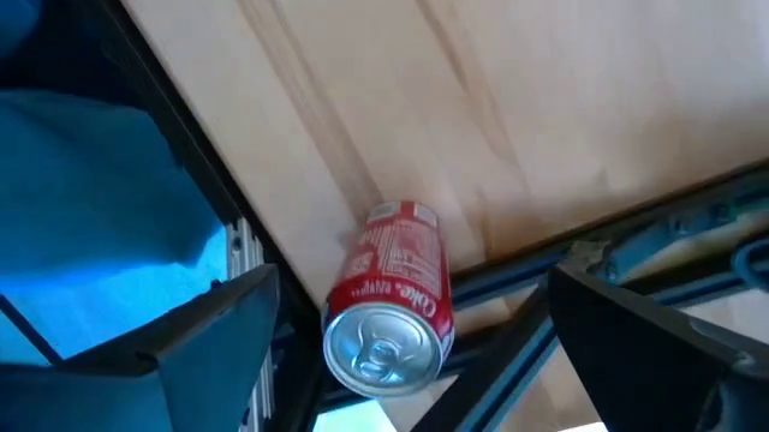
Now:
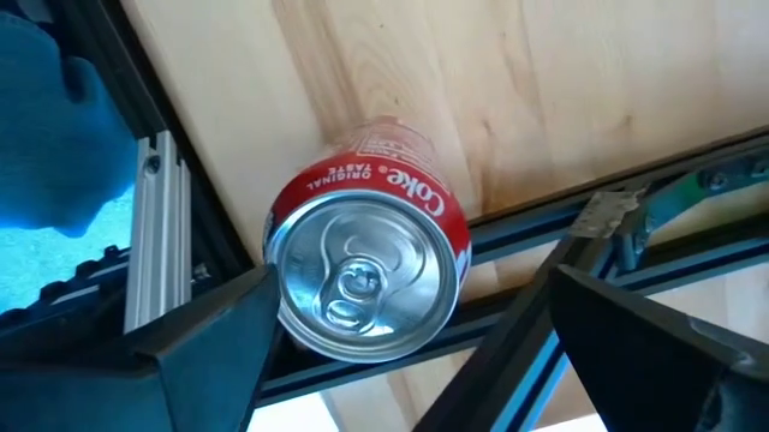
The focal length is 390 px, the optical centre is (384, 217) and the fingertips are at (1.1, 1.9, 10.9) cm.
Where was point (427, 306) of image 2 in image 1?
[424, 366]
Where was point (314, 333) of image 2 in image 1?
[353, 380]
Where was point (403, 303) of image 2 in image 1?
[409, 364]
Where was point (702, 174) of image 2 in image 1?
[668, 222]
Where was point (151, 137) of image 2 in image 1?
[234, 223]
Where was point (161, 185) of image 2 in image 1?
[243, 257]
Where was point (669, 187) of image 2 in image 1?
[638, 235]
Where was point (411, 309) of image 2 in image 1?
[414, 367]
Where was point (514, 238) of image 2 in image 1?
[511, 279]
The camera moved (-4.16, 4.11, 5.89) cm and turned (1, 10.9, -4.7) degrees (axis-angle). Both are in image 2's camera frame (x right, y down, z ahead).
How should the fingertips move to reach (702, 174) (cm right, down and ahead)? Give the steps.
Same point in image 1: (668, 222)
Lens distortion: small
Without the rotation = (668, 222) rotated by (-1, -10.9, 4.7) degrees = (566, 246)
Disparity in x = 566 - 702 = -136 px
Pixels from centre = 566 - 384 = 182 px
Depth = (focal length * move right - pixels from centre * move ahead) / disparity = (390 * (-4.16) - 182 * 5.89) / (-136) = (-1622.4 - 1071.98) / (-136) = -2694.38 / (-136) = 19.8 cm
Right of the camera: about 16.3 cm
Down from the camera: about -2.2 cm
Offset = (right, down, depth) - fingertips = (16.3, -2.2, 19.8) - (1.1, 1.9, 10.9) = (15.2, -4.1, 8.9) cm
Between the fingers? no
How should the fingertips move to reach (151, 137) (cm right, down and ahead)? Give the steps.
Same point in image 1: (234, 223)
Lens distortion: small
Without the rotation = (234, 223) rotated by (-1, -10.9, 4.7) degrees = (141, 214)
Disparity in y = 214 - 137 = 77 px
Pixels from centre = 214 - 217 = -3 px
Depth = (focal length * move down - pixels from centre * move ahead) / disparity = (390 * 4.11 - (-3) * 5.89) / 77 = (1602.9 - (-17.67)) / 77 = 1620.57 / 77 = 21.0 cm
Right of the camera: about -12.7 cm
Down from the camera: about -4.3 cm
Offset = (right, down, depth) - fingertips = (-12.7, -4.3, 21.0) - (1.1, 1.9, 10.9) = (-13.8, -6.2, 10.1) cm
Between the fingers? no
